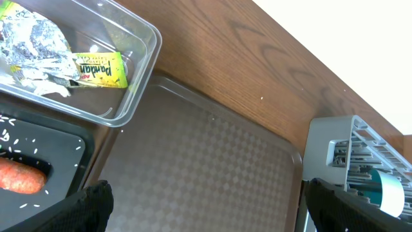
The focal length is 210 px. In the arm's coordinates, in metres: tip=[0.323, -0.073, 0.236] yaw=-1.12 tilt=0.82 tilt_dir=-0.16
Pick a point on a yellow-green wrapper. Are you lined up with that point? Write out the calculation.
Yellow-green wrapper: at (100, 67)
Spot straight below the gripper: (117, 165)
Gap right in the image ~ -0.036 m
Gap up in the image ~ 0.136 m
Image right, in the arm's axes = (cos(yaw), sin(yaw)) = (cos(-1.12), sin(-1.12)) = (0.436, -0.900)
Image up, in the arm's axes = (-sin(yaw), cos(yaw)) = (0.900, 0.436)
Move = gap right * image right + gap up * image up = -0.036 * (0.436, -0.900) + 0.136 * (0.900, 0.436) = (0.107, 0.092) m
Goal = tip + move = (0.323, -0.073) + (0.107, 0.092) = (0.430, 0.019) m
Distance to move = sqrt(0.107**2 + 0.092**2) = 0.141 m
Lined up (within 0.02 m)? 0.141 >= 0.02, so no
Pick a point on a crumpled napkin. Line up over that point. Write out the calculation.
Crumpled napkin: at (32, 38)
Spot straight below the gripper: (117, 165)
Gap right in the image ~ -0.108 m
Gap up in the image ~ 0.144 m
Image right, in the arm's axes = (cos(yaw), sin(yaw)) = (cos(-1.12), sin(-1.12)) = (0.436, -0.900)
Image up, in the arm's axes = (-sin(yaw), cos(yaw)) = (0.900, 0.436)
Move = gap right * image right + gap up * image up = -0.108 * (0.436, -0.900) + 0.144 * (0.900, 0.436) = (0.083, 0.160) m
Goal = tip + move = (0.323, -0.073) + (0.083, 0.160) = (0.406, 0.087) m
Distance to move = sqrt(0.083**2 + 0.160**2) = 0.180 m
Lined up already (within 0.02 m)? 0.180 >= 0.02, so no
